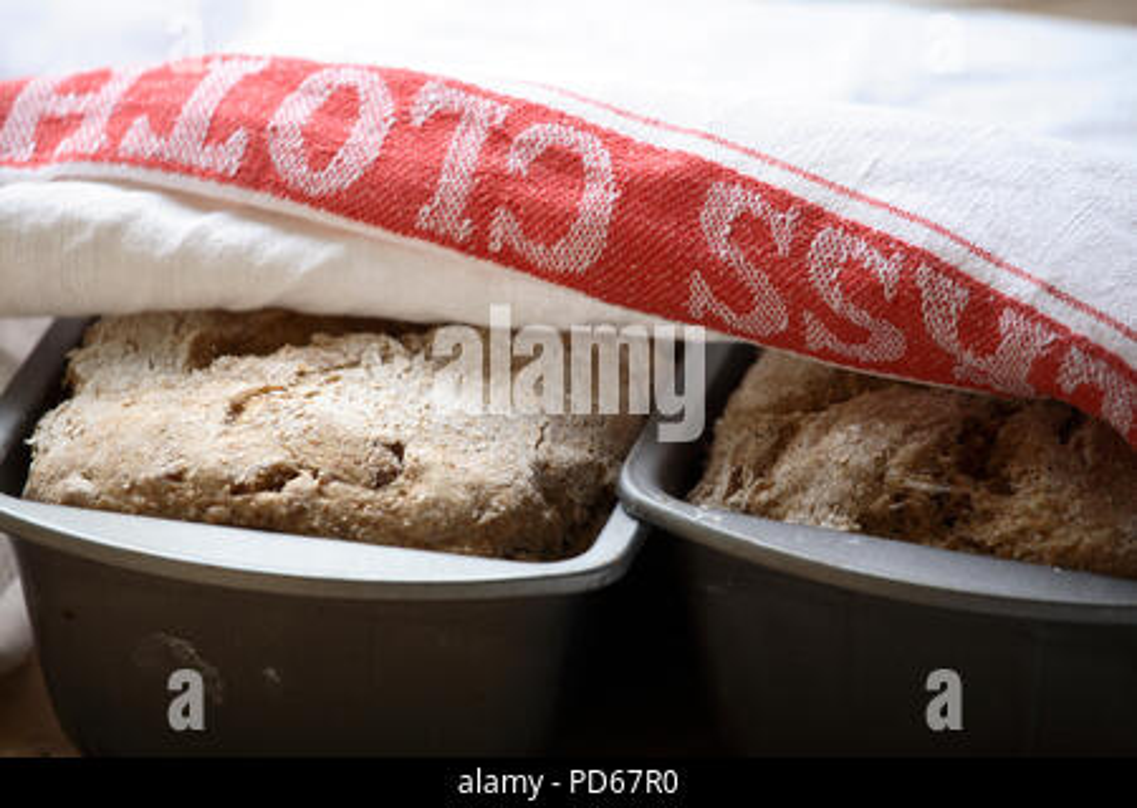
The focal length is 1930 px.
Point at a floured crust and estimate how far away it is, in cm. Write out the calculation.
Position in the image: (314, 438)
Opposite edges: (51, 412), (612, 483)
Span in pixels = √((612 - 51)² + (483 - 412)²) = 565 px
Actual span ≈ 11.5 cm
Distance = focal length × actual span / span in pixels = 1930 × 11.5 / 565 = 39.3 cm
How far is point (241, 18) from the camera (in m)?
0.493
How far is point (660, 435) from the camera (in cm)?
40.6
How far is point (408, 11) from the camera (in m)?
0.496
